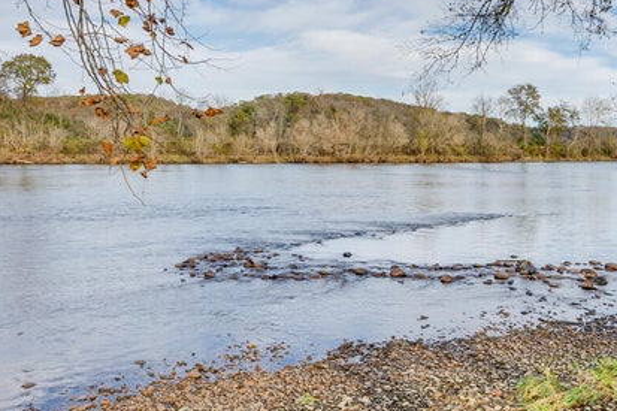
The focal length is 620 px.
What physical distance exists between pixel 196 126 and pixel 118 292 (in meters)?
60.8

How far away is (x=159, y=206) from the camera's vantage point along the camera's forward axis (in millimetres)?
30712

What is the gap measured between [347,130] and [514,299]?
67573 millimetres

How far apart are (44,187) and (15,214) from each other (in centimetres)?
1482

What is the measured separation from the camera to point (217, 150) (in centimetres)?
7704

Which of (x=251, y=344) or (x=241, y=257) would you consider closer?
(x=251, y=344)

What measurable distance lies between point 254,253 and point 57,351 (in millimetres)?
8470

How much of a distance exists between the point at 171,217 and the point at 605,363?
70.6ft

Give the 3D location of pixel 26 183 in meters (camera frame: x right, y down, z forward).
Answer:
(-19.46, -1.71, 45.11)

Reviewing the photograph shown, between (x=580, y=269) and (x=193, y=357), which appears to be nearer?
(x=193, y=357)

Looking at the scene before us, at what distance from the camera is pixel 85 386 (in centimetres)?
850

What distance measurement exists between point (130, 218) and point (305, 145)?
53.0 metres

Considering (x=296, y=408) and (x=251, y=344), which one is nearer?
(x=296, y=408)

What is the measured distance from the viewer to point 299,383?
7846 millimetres

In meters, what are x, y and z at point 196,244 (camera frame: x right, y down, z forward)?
(-3.43, 1.16, 19.97)

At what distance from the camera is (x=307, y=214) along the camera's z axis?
27361mm

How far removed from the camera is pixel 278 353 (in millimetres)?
9551

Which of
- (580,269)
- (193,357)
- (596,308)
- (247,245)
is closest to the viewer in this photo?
(193,357)

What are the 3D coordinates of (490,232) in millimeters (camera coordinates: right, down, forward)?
(6593, 926, 21996)

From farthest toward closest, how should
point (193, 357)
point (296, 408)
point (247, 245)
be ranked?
1. point (247, 245)
2. point (193, 357)
3. point (296, 408)

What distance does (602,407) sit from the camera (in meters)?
6.24

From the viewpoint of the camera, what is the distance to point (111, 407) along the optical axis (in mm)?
7530

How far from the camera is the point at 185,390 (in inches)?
312
